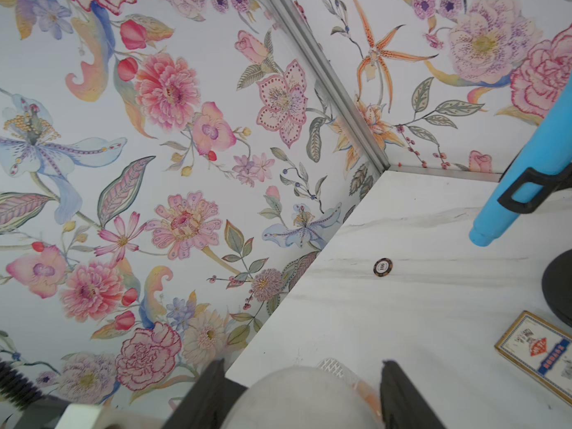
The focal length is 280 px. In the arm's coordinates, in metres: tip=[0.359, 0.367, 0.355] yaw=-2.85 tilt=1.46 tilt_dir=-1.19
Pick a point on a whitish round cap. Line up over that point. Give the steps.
Whitish round cap: pixel (301, 416)
Where the gripper would land: (304, 382)
Gap right in the image ≈ 0.006 m
Gap up in the image ≈ -0.014 m
Image right, in the arm's axes = (cos(yaw), sin(yaw)) = (cos(-2.85), sin(-2.85)) = (-0.958, -0.287)
Image up, in the arm's axes = (-sin(yaw), cos(yaw)) = (0.287, -0.958)
Move = gap right × image right + gap up × image up = 0.006 × (-0.958, -0.287) + (-0.014) × (0.287, -0.958) = (-0.010, 0.012) m
Goal = tip + move = (0.359, 0.367) + (-0.010, 0.012) = (0.349, 0.379) m
Distance to move = √((-0.010)² + 0.012²) = 0.016 m
Lined up to begin with (within 0.02 m)? 0.016 < 0.02, so yes
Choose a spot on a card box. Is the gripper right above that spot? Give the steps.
Card box: pixel (559, 364)
Where the gripper would land: (304, 382)
Gap right in the image ≈ 0.104 m
Gap up in the image ≈ 0.117 m
Image right, in the arm's axes = (cos(yaw), sin(yaw)) = (cos(-2.85), sin(-2.85)) = (-0.958, -0.287)
Image up, in the arm's axes = (-sin(yaw), cos(yaw)) = (0.287, -0.958)
Move = gap right × image right + gap up × image up = 0.104 × (-0.958, -0.287) + 0.117 × (0.287, -0.958) = (-0.066, -0.142) m
Goal = tip + move = (0.359, 0.367) + (-0.066, -0.142) = (0.293, 0.225) m
Distance to move = √((-0.066)² + (-0.142)²) = 0.157 m
Lined up (within 0.02 m)? 0.157 ≥ 0.02, so no
